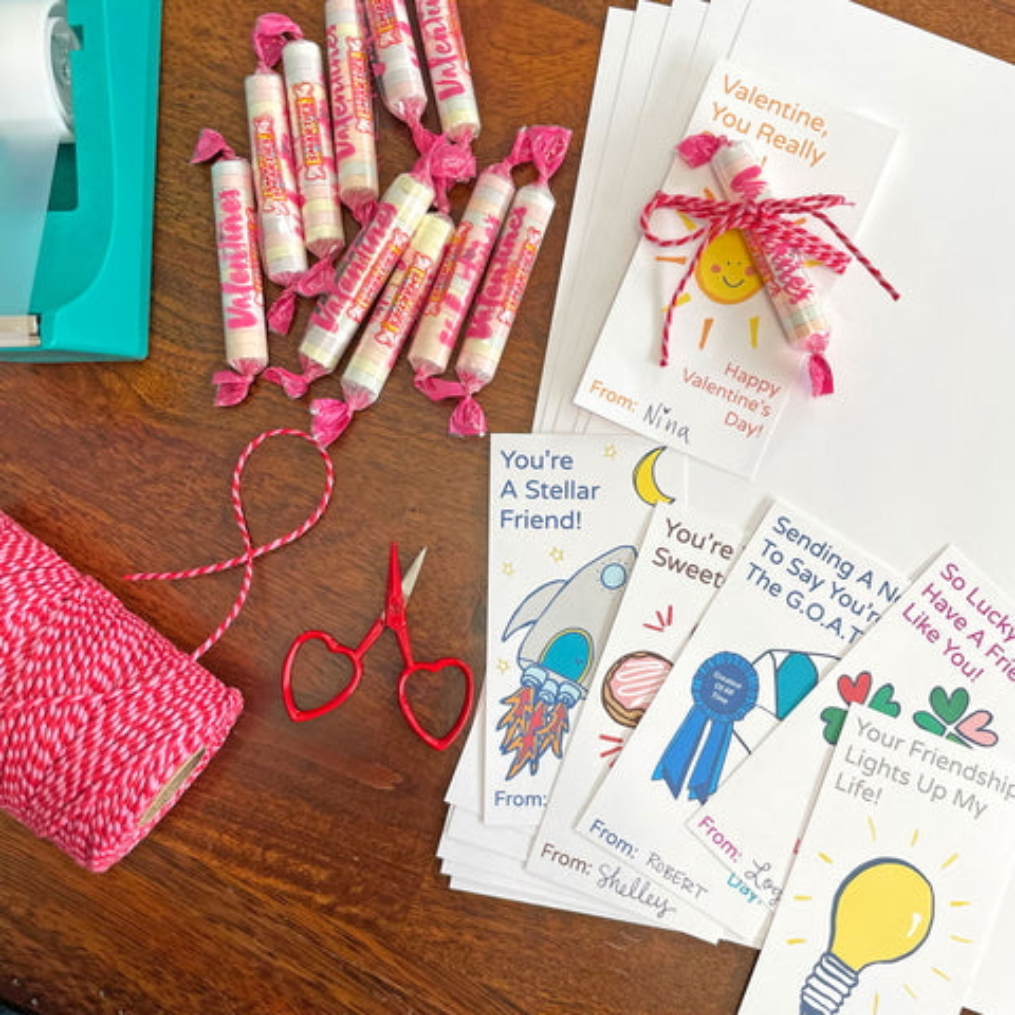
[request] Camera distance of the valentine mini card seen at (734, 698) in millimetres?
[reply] 290 mm
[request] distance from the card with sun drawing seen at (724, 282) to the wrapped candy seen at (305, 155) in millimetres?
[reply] 95 mm
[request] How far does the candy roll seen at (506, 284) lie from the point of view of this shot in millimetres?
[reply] 289 mm
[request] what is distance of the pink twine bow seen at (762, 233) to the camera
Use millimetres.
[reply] 287 mm
